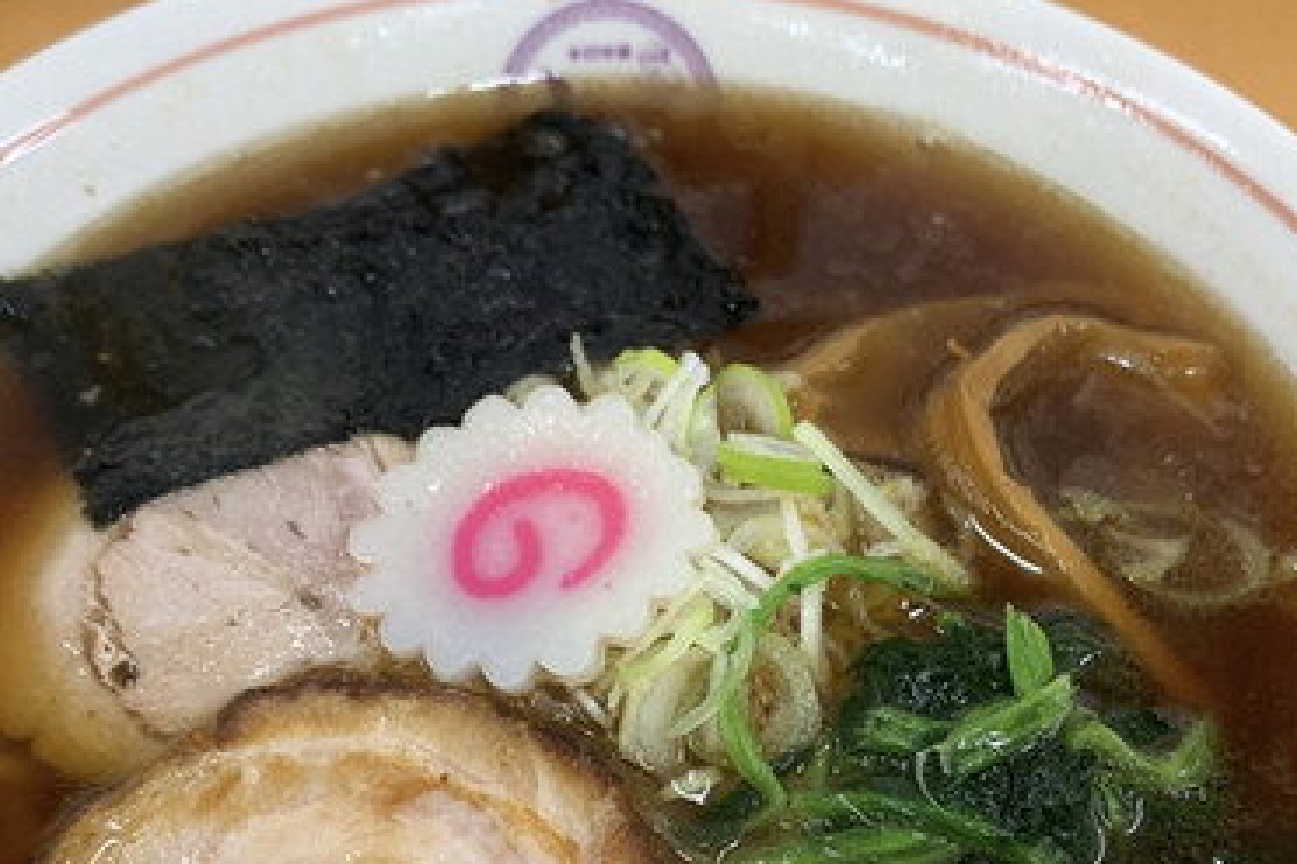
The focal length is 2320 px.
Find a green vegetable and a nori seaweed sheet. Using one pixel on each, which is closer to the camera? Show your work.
Green vegetable: pixel (1026, 851), depth ≈ 24.5 cm
Nori seaweed sheet: pixel (358, 313), depth ≈ 28.9 cm
Depths: 24.5 < 28.9
Closer: green vegetable
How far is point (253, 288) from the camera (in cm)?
28.9
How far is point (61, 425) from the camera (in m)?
0.278
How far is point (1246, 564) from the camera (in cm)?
27.2
